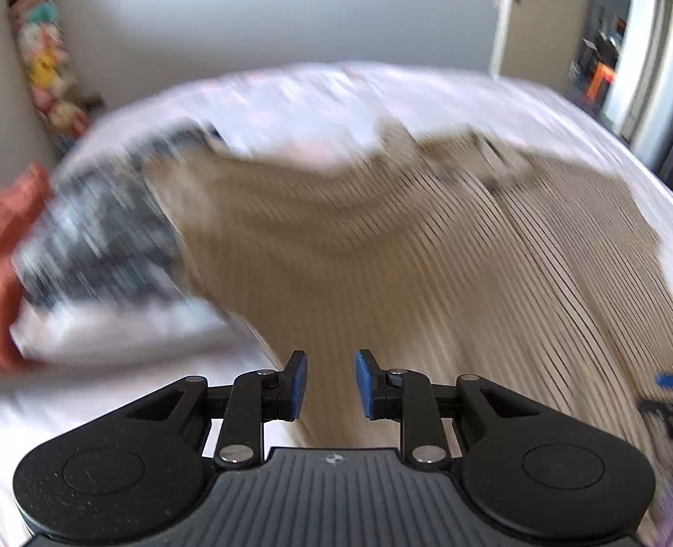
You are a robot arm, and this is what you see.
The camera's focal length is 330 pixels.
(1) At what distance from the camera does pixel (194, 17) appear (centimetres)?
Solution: ~114.8 centimetres
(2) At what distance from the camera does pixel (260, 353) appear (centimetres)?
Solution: ~32.2 centimetres
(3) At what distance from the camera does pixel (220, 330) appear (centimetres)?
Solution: ~29.4 centimetres
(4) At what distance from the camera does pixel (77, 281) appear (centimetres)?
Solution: ~23.3 centimetres
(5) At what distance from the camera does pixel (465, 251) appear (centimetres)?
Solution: ~39.9 centimetres
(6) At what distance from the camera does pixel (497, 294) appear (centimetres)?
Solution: ~35.8 centimetres
